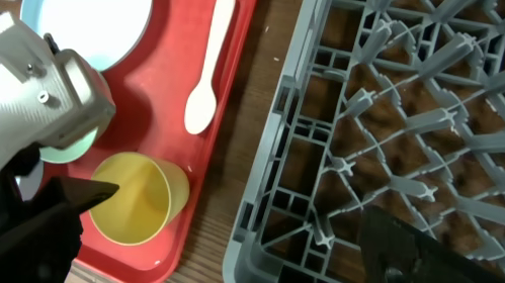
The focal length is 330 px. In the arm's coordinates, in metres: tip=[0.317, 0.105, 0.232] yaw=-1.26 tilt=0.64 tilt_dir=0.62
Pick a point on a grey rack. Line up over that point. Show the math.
Grey rack: at (423, 71)
Spot straight below the gripper: (263, 183)
Error right in the image ≈ 0.137 m
Error up in the image ≈ 0.094 m
Image right, in the arm's axes = (cos(yaw), sin(yaw)) = (cos(-1.26), sin(-1.26)) = (0.306, -0.952)
Image up, in the arm's axes = (-sin(yaw), cos(yaw)) = (0.952, 0.306)
Move = error right · image right + error up · image up = 0.137 · (0.306, -0.952) + 0.094 · (0.952, 0.306) = (0.131, -0.102) m
New position = tip + move = (0.317, 0.105) + (0.131, -0.102) = (0.448, 0.003) m
Length of the move = √(0.131² + (-0.102)²) = 0.166 m
Lined up before the move (within 0.02 m)? 0.166 ≥ 0.02, so no
